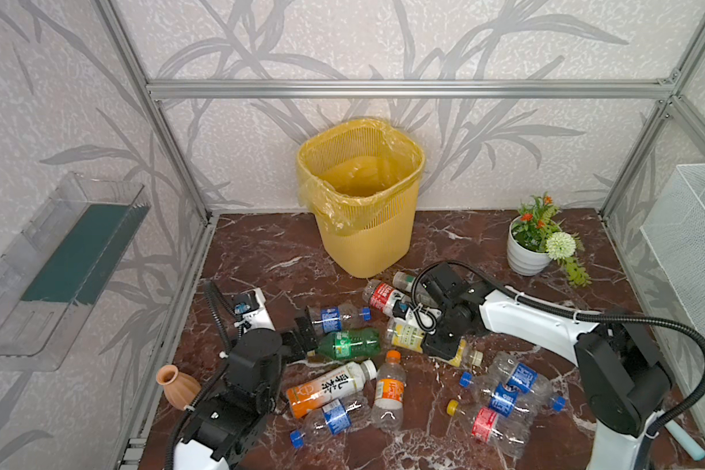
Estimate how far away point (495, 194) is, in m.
1.238
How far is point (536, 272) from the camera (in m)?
1.086
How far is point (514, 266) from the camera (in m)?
1.067
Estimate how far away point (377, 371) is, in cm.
88.7
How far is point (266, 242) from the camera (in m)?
1.167
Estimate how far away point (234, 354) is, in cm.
55.8
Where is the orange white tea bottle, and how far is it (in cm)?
(303, 397), 83.4 cm
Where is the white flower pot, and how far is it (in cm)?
(528, 261), 102.4 cm
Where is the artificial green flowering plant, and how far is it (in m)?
(537, 226), 0.991 m
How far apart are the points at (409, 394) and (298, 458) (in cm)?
25.0
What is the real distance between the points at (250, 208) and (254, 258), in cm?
20.6
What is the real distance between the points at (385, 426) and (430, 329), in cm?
20.7
